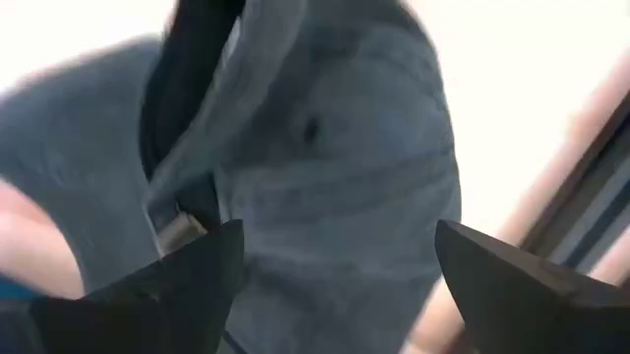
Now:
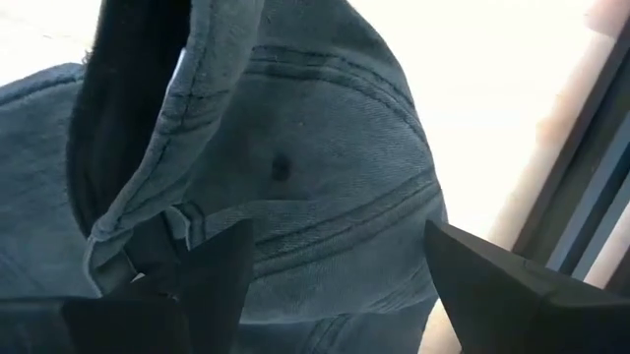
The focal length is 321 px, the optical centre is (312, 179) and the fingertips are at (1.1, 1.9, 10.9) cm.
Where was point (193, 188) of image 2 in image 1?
[238, 149]
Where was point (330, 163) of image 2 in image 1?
[355, 131]
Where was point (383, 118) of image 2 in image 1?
[411, 92]
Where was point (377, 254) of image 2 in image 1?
[386, 219]
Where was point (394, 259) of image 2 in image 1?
[403, 224]
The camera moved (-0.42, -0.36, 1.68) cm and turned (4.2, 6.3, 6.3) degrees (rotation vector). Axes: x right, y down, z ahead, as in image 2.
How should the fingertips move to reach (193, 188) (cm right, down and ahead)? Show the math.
Match in image 1: (238, 149)
Lens distortion: small, but the point shifts too little to triangulate reliably
Estimated depth: about 10.1 cm
Right of the camera = (x - centre x) * depth / focal length = (193 - 312) * 10.1 / 321 = -3.7 cm
Down from the camera = (y - centre y) * depth / focal length = (188 - 179) * 10.1 / 321 = 0.3 cm
Offset = (right, down, depth) - fingertips = (-3.7, 0.3, 10.1) - (1.1, 1.9, 10.9) = (-4.8, -1.6, -0.8) cm
If I closed now, would that point be between the fingertips? maybe
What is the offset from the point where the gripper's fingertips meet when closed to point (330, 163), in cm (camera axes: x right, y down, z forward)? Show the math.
Match in image 1: (355, 131)
Lens distortion: small
Corrected for the turn = (355, 131) rotated by (-4.2, -6.3, -6.3) degrees = (315, 153)
Parallax in x = 315 - 330 = -15 px
Pixels from centre = 315 - 312 = 3 px
Depth = (focal length * move right - pixels from centre * move ahead) / parallax = (321 * (-0.42) - 3 * 1.68) / (-15) = (-134.82 - 5.04) / (-15) = -139.86 / (-15) = 9.3 cm
Right of the camera = (x - centre x) * depth / focal length = (330 - 312) * 9.3 / 321 = 0.5 cm
Down from the camera = (y - centre y) * depth / focal length = (163 - 179) * 9.3 / 321 = -0.5 cm
Offset = (right, down, depth) - fingertips = (0.5, -0.5, 9.3) - (1.1, 1.9, 10.9) = (-0.6, -2.4, -1.6) cm
If I closed now, would that point be between the fingertips? no
